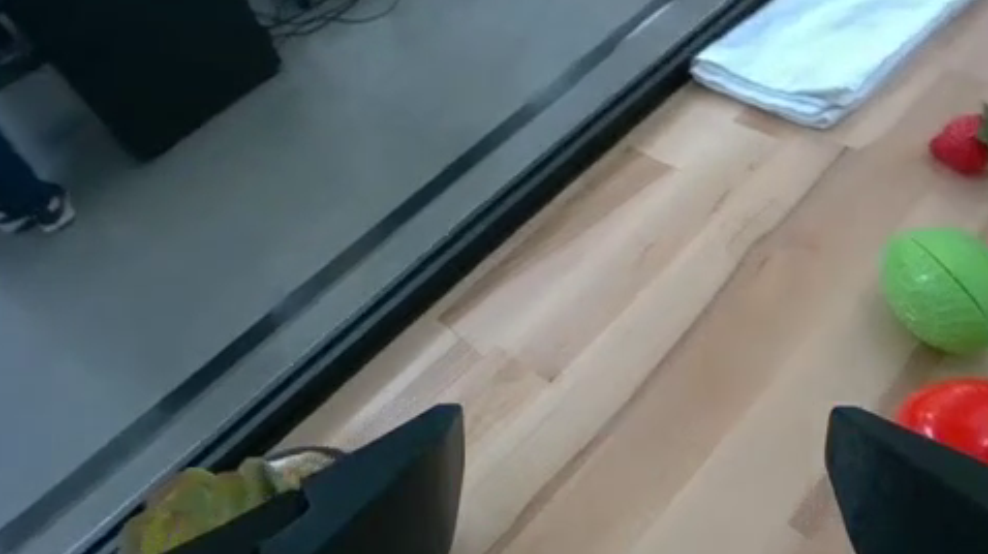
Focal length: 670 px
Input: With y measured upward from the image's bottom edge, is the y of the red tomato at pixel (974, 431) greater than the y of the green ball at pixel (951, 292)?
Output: no
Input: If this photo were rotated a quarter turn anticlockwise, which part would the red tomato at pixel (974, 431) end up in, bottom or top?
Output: top
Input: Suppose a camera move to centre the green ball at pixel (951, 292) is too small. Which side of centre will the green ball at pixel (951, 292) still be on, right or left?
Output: right
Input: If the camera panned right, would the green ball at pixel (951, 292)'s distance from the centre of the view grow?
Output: no
